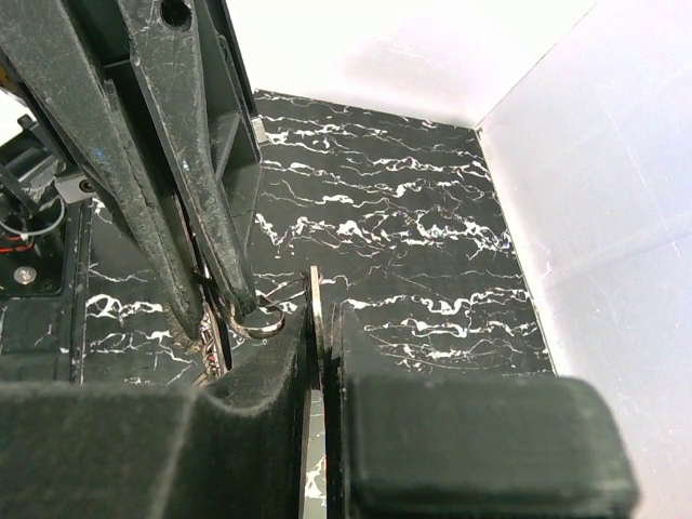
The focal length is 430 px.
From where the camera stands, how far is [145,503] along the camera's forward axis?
3.2 cm

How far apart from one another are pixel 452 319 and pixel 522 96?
47.8cm

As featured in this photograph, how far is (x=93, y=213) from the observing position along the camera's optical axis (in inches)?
20.44

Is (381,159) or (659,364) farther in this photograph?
(381,159)

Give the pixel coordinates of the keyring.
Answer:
(254,324)

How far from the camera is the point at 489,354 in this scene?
683 millimetres

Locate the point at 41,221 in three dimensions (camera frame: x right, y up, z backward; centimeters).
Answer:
(-34.1, 4.7, -47.0)

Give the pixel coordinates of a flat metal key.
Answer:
[314,297]

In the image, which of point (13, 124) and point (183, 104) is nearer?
point (183, 104)

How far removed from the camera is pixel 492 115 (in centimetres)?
89.6

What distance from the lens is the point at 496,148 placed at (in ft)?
2.903

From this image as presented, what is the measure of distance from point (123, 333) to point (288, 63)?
0.501 m

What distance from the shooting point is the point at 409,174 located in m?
0.773

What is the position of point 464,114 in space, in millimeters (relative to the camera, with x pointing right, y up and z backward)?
(250, 317, -899)

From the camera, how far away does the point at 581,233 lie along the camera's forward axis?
0.723 m

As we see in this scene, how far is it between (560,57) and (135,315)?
81.0 centimetres

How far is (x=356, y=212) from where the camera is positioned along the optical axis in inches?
27.06

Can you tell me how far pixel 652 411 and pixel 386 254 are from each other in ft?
1.492

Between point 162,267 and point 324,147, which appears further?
point 324,147
